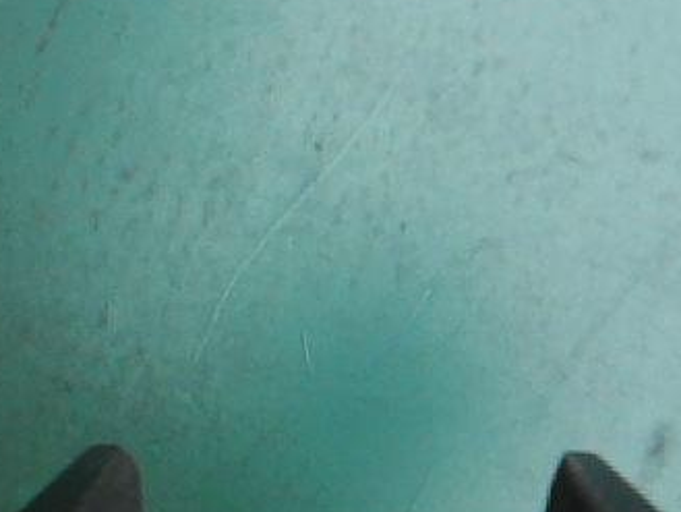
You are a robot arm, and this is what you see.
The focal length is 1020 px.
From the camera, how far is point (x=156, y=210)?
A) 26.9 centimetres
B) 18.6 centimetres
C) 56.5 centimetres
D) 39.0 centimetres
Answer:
A
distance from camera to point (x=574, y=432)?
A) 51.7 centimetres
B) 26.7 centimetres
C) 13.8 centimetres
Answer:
B
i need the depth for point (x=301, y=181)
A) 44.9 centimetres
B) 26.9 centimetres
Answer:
B
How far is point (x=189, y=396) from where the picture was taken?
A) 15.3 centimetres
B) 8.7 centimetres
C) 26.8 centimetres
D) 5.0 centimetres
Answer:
C
